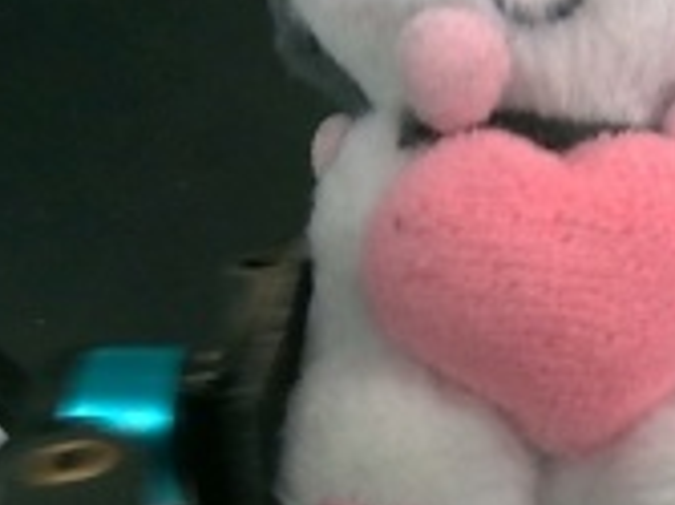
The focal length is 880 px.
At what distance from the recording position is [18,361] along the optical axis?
8.33 inches

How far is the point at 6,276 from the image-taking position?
0.733ft

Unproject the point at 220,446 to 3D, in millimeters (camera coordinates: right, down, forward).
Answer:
(-10, 17, 76)

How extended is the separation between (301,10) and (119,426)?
3.9 centimetres

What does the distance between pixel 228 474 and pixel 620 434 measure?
33mm

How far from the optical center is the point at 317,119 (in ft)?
0.766

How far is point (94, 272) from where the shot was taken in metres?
0.221

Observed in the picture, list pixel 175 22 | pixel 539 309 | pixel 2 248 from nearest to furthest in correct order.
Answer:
pixel 539 309 < pixel 2 248 < pixel 175 22

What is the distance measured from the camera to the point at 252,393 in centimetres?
7.6

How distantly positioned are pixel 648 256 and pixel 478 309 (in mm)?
14

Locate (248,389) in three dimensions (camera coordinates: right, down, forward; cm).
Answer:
(-0.7, 1.2, 7.6)

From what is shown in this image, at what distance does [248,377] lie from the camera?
78 millimetres

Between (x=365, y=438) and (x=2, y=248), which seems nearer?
(x=365, y=438)

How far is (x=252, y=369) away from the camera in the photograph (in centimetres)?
7.9

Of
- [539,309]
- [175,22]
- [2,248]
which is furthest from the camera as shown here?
[175,22]

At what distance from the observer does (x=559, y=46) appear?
7.1 cm

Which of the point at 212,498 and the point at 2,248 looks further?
the point at 2,248

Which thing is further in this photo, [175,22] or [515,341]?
[175,22]

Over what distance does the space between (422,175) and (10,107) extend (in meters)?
0.205

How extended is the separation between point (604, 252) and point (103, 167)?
7.46 inches

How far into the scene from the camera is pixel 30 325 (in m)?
0.216

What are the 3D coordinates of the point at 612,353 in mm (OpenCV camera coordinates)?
(21, 8, 66)

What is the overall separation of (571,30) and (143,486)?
0.049 m
